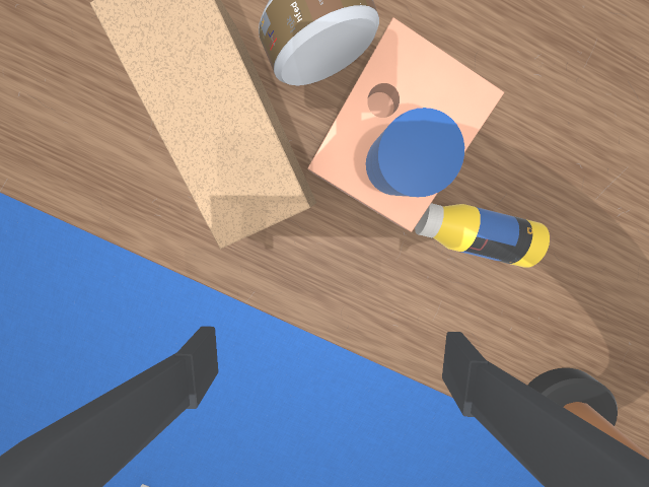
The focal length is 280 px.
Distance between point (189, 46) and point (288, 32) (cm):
6.2 cm
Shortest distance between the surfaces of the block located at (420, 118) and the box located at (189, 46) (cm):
0.8 cm
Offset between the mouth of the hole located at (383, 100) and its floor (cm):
2.0 cm
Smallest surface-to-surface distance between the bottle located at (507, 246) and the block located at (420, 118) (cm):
0.6 cm
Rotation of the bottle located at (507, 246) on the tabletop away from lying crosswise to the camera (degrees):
14°
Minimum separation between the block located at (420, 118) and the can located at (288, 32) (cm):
0.6 cm
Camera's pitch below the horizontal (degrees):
79°
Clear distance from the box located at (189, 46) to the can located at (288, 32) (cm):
1.4 cm
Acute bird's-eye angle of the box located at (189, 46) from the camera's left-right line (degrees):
66°
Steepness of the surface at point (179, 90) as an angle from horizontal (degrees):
0°
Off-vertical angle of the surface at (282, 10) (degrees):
59°
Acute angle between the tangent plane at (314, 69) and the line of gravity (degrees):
0°
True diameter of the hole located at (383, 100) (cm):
2.4 cm
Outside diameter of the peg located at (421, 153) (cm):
4.9 cm
